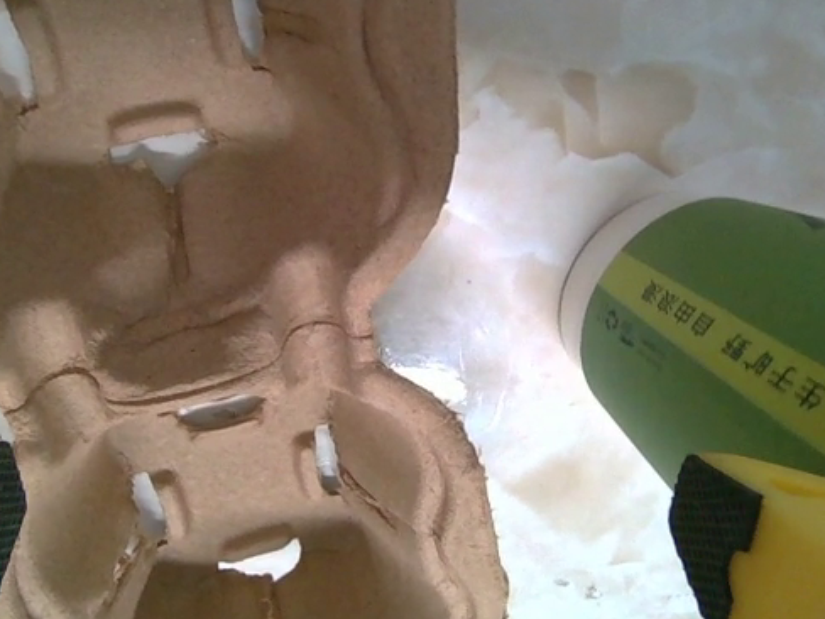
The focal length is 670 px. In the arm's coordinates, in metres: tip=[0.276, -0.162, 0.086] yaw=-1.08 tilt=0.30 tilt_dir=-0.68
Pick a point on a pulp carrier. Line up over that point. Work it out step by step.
Pulp carrier: pixel (202, 217)
Spot straight below the gripper: (295, 357)
Gap right in the image: about -0.015 m
Gap up in the image: about 0.021 m
Image right, in the arm's axes = (cos(yaw), sin(yaw)) = (cos(-1.08), sin(-1.08)) = (0.471, -0.882)
Image up, in the arm's axes = (-sin(yaw), cos(yaw)) = (0.882, 0.471)
Move = gap right * image right + gap up * image up = -0.015 * (0.471, -0.882) + 0.021 * (0.882, 0.471) = (0.011, 0.023) m
Target = tip + move = (0.276, -0.162) + (0.011, 0.023) = (0.287, -0.139) m
Length of the move = sqrt(0.011^2 + 0.023^2) = 0.025 m
Lined up before moving (within 0.02 m)? 0.025 >= 0.02, so no
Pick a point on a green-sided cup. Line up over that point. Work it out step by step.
Green-sided cup: pixel (759, 335)
Spot straight below the gripper: (295, 357)
Gap right in the image: about 0.081 m
Gap up in the image: about 0.007 m
Image right, in the arm's axes = (cos(yaw), sin(yaw)) = (cos(-1.08), sin(-1.08)) = (0.471, -0.882)
Image up, in the arm's axes = (-sin(yaw), cos(yaw)) = (0.882, 0.471)
Move = gap right * image right + gap up * image up = 0.081 * (0.471, -0.882) + 0.007 * (0.882, 0.471) = (0.044, -0.068) m
Target = tip + move = (0.276, -0.162) + (0.044, -0.068) = (0.320, -0.230) m
Length of the move = sqrt(0.044^2 + (-0.068)^2) = 0.081 m
Lined up before moving (within 0.02 m)? 0.081 >= 0.02, so no
